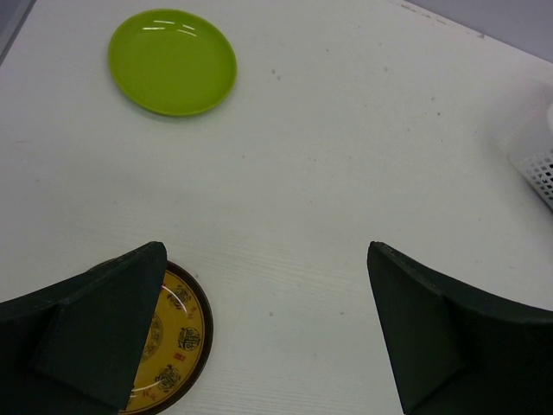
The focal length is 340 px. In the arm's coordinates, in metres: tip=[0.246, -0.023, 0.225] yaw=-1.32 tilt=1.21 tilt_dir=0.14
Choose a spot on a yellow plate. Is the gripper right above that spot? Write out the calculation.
Yellow plate: at (174, 338)
Spot straight below the gripper: (216, 291)
Error right in the picture ≈ -0.039 m
Error up in the picture ≈ -0.048 m
Picture right, in the arm's axes = (cos(yaw), sin(yaw)) = (cos(-1.32), sin(-1.32)) = (0.248, -0.969)
Picture up, in the arm's axes = (-sin(yaw), cos(yaw)) = (0.969, 0.248)
Move = error right × picture right + error up × picture up = -0.039 × (0.248, -0.969) + (-0.048) × (0.969, 0.248) = (-0.056, 0.026) m
New position = tip + move = (0.246, -0.023) + (-0.056, 0.026) = (0.190, 0.003) m
Distance to move = √((-0.056)² + 0.026²) = 0.062 m
Lined up (within 0.02 m)? 0.062 ≥ 0.02, so no
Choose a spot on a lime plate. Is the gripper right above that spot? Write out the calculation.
Lime plate: at (174, 60)
Spot straight below the gripper: (216, 291)
Error right in the picture ≈ -0.068 m
Error up in the picture ≈ 0.274 m
Picture right, in the arm's axes = (cos(yaw), sin(yaw)) = (cos(-1.32), sin(-1.32)) = (0.248, -0.969)
Picture up, in the arm's axes = (-sin(yaw), cos(yaw)) = (0.969, 0.248)
Move = error right × picture right + error up × picture up = -0.068 × (0.248, -0.969) + 0.274 × (0.969, 0.248) = (0.249, 0.134) m
New position = tip + move = (0.246, -0.023) + (0.249, 0.134) = (0.495, 0.111) m
Distance to move = √(0.249² + 0.134²) = 0.283 m
Lined up (within 0.02 m)? 0.283 ≥ 0.02, so no
